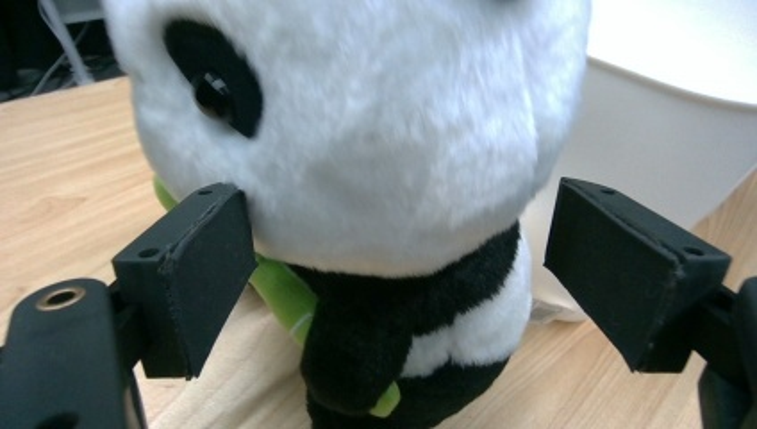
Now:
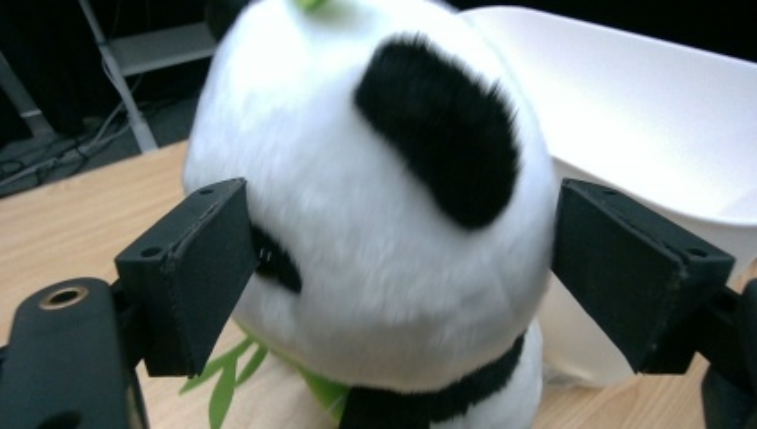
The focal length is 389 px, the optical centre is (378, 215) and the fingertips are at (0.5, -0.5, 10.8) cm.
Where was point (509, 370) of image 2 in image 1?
[502, 277]
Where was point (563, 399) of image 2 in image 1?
[541, 335]
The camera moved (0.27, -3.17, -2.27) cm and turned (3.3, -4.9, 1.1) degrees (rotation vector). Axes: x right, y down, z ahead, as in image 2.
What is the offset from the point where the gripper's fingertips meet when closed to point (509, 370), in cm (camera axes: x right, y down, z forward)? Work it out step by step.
Match in image 1: (502, 277)
Lens distortion: small
With the camera's turn undone = (502, 277) rotated by (-3.3, 4.9, -1.1) degrees = (543, 300)
Disparity in y = 300 − 370 = -70 px
Pixels from centre = 300 − 215 = 85 px
Depth = (focal length × move down − pixels from centre × move ahead) ÷ disparity = (389 × (-3.17) − 85 × (-2.27)) ÷ (-70) = (-1233.13 − (-192.95)) ÷ (-70) = -1040.18 ÷ (-70) = 14.9 cm
Right of the camera = (x − centre x) × depth ÷ focal length = (509 − 378) × 14.9 ÷ 389 = 5.0 cm
Down from the camera = (y − centre y) × depth ÷ focal length = (370 − 215) × 14.9 ÷ 389 = 5.9 cm
Offset = (right, down, depth) − fingertips = (5.0, 5.9, 14.9) − (0.5, -0.5, 10.8) = (4.5, 6.4, 4.1) cm
Would the fingertips close on that exact spot? no
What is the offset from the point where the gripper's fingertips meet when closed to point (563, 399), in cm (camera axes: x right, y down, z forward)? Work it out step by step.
Match in image 1: (541, 335)
Lens distortion: small
With the camera's turn undone = (541, 335) rotated by (-3.3, 4.9, -1.1) degrees = (588, 362)
Disparity in y = 362 − 399 = -37 px
Pixels from centre = 362 − 215 = 147 px
Depth = (focal length × move down − pixels from centre × move ahead) ÷ disparity = (389 × (-3.17) − 147 × (-2.27)) ÷ (-37) = (-1233.13 − (-333.69)) ÷ (-37) = -899.44 ÷ (-37) = 24.3 cm
Right of the camera ≈ 11.6 cm
Down from the camera ≈ 11.6 cm
Offset = (right, down, depth) − fingertips = (11.6, 11.6, 24.3) − (0.5, -0.5, 10.8) = (11.1, 12.1, 13.5) cm
Would the fingertips close on that exact spot? no
